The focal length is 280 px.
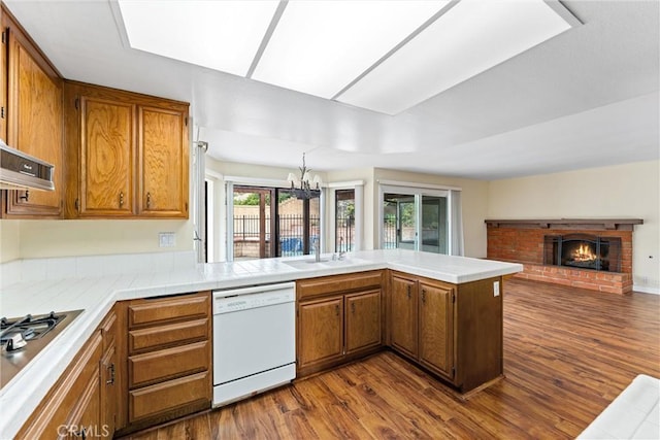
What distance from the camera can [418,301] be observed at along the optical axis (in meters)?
2.38

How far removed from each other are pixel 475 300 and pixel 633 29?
1.76 meters

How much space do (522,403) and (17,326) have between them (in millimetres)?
2918

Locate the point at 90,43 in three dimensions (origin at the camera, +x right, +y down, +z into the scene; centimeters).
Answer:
(-125, -92, 146)

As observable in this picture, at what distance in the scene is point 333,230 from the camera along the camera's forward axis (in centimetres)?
612

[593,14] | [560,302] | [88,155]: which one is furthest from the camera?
[560,302]

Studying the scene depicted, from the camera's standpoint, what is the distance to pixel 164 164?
2.12 metres

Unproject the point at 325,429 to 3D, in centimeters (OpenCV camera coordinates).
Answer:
(-3, 133, 177)

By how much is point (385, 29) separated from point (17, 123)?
5.96 feet

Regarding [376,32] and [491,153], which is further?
[491,153]

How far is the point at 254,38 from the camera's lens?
136cm

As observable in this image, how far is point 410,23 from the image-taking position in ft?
4.06

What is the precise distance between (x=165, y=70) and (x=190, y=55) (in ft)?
1.09

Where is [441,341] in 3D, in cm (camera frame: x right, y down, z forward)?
(88, 95, 218)

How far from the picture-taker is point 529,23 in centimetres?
126

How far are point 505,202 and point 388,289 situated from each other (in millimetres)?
5708

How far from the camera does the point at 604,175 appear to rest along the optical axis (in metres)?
5.27

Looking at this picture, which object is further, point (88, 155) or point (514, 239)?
point (514, 239)

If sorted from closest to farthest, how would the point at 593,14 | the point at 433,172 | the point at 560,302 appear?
the point at 593,14
the point at 560,302
the point at 433,172

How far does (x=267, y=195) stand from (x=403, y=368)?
4066mm

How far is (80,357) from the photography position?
1133 millimetres

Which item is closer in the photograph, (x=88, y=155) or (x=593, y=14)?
(x=593, y=14)

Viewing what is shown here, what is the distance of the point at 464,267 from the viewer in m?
2.32
